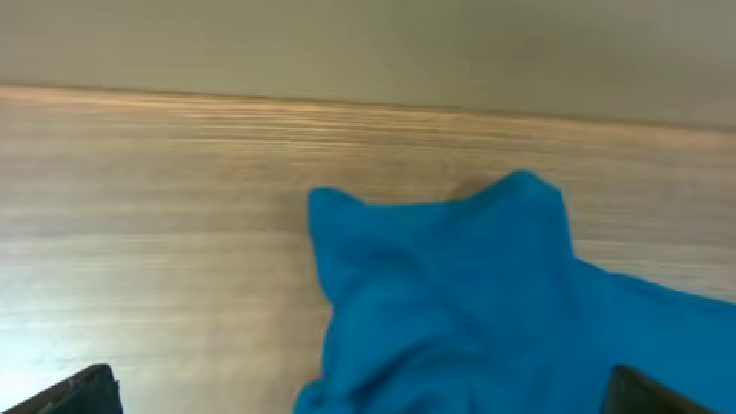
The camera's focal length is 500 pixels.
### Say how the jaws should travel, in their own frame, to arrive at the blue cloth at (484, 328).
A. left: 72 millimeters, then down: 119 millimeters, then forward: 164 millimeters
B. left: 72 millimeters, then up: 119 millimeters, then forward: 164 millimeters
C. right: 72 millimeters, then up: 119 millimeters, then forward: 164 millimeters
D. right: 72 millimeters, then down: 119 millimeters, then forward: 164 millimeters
D.

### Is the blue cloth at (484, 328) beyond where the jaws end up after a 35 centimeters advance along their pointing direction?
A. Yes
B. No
B.

